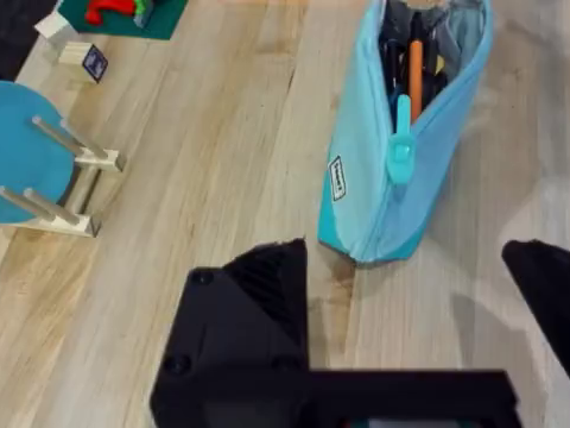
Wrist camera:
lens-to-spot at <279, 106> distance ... 42.1 cm
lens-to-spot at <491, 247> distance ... 32.8 cm
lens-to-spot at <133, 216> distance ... 40.1 cm
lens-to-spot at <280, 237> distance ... 36.5 cm
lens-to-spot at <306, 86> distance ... 42.5 cm
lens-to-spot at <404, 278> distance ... 33.1 cm
